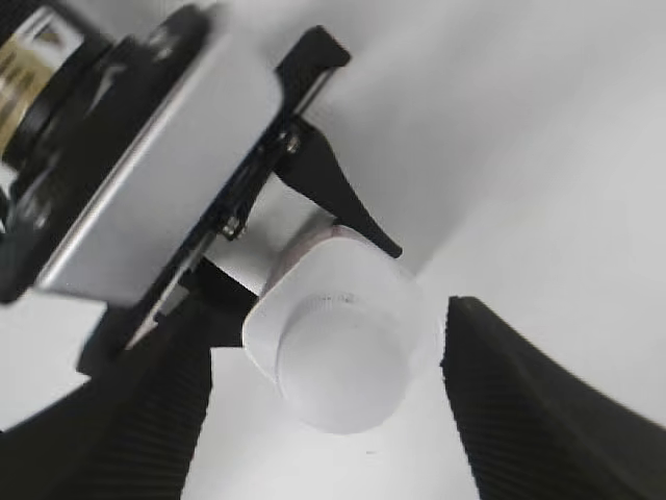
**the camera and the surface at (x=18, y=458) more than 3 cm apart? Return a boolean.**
true

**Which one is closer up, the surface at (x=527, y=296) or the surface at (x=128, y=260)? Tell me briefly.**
Pretty sure it's the surface at (x=128, y=260).

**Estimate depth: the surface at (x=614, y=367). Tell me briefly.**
It's 26.6 cm away.

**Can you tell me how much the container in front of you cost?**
No, I can't tell its price from what I see.

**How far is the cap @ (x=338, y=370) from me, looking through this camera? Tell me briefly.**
About 13.9 cm from the camera.

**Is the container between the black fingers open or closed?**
It looks closed, with a round white cap on it.

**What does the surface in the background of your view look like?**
It is a plain, smooth, whitish-grey surface with soft shadows on it.

